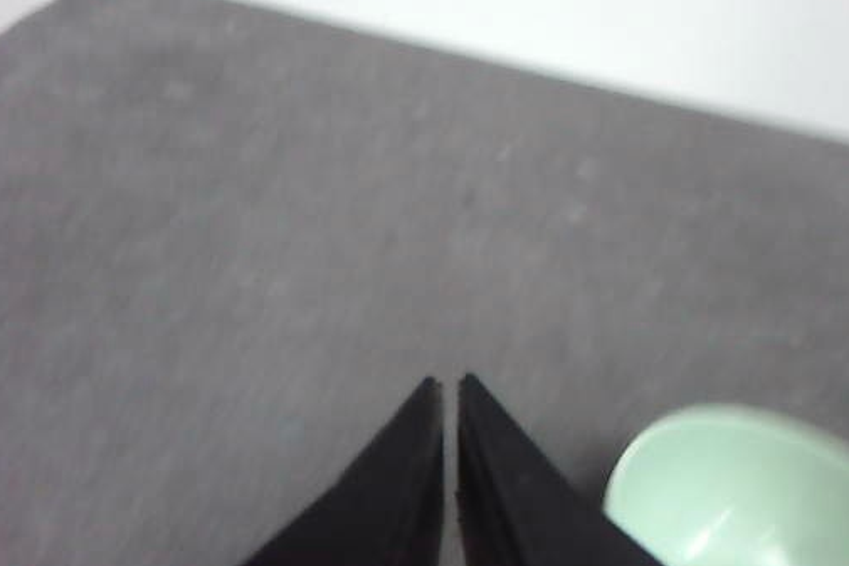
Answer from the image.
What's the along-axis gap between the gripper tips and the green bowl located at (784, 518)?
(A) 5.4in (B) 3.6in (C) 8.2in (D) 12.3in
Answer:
A
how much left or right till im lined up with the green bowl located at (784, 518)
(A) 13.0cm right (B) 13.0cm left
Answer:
A
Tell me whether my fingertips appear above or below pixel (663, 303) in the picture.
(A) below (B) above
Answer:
A
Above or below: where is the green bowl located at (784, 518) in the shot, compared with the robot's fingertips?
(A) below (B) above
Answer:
A
